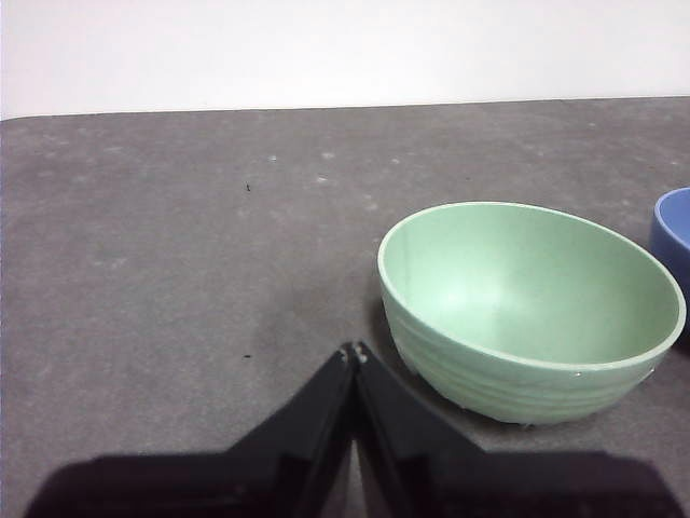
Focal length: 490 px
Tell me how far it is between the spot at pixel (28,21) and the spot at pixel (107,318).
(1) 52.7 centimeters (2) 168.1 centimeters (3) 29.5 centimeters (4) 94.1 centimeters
(1) 52.7 centimeters
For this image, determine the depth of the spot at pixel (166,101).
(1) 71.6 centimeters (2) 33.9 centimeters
(1) 71.6 centimeters
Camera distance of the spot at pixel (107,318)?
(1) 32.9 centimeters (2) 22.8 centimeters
(1) 32.9 centimeters
